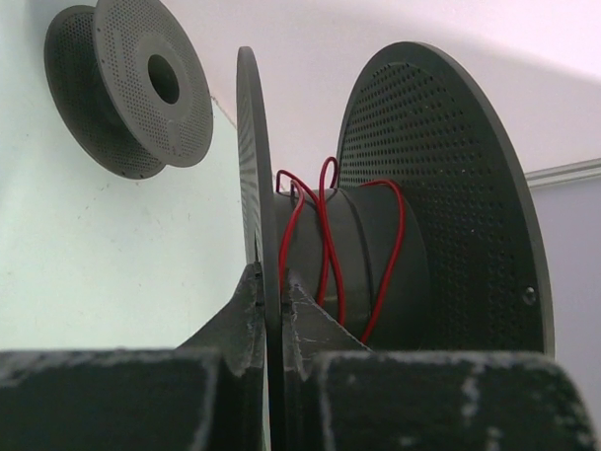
So how much further back is pixel column 599, row 104 than pixel column 51, row 114, then? Answer in meters.
Answer:
0.39
Between pixel column 187, row 64 and pixel column 114, row 60, which is nearer the lens?
Answer:
pixel column 114, row 60
Depth reading at pixel column 327, row 87? Answer in meters.
Answer:
0.73
What's the distance from my viewpoint to pixel column 349, row 84? Answer in meters.
Answer:
0.72
